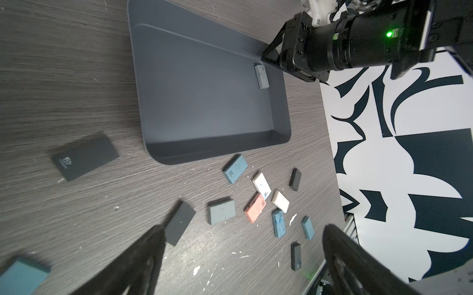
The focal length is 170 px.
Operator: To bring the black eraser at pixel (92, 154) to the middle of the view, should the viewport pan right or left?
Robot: left
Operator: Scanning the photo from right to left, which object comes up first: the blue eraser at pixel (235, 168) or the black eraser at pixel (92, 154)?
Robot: the blue eraser
